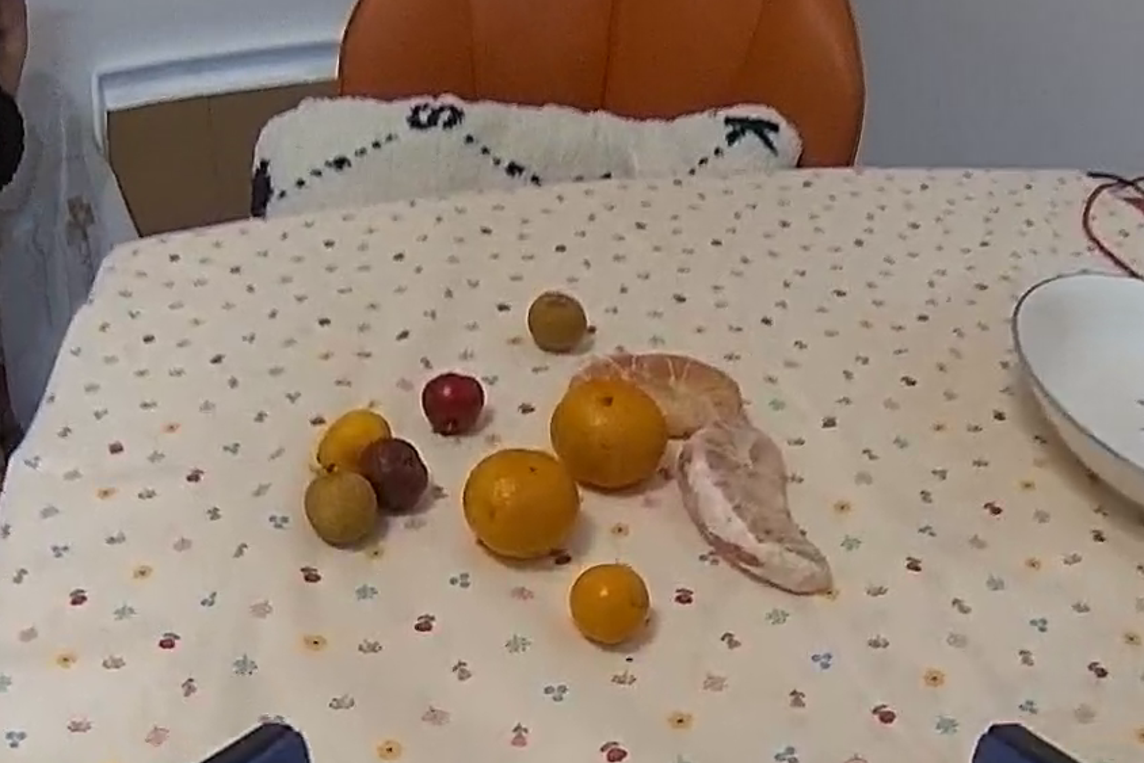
<question>Tap the small round orange citrus fruit at (x=519, y=502) on its side nearest the brown-green fruit at (x=338, y=502). Does it scoot right or left as the camera sees it?</question>
<answer>right</answer>
<question>To line the small round orange citrus fruit at (x=519, y=502) up horizontally with the brown-green fruit at (x=338, y=502) in the image, which way should it not slide, right or left?</question>
<answer>right</answer>
